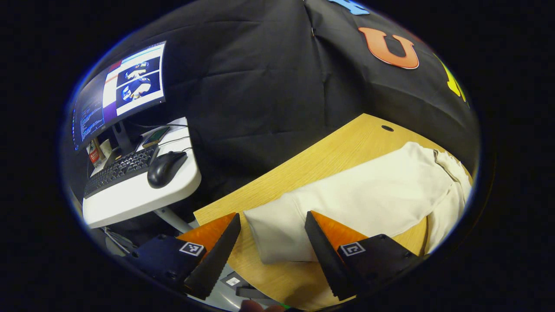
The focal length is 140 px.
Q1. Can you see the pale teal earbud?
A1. Nope.

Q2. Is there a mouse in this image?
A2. Yep.

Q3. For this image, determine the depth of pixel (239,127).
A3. 63.6 cm.

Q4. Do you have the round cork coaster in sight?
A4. Nope.

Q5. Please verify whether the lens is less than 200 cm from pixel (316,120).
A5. Yep.

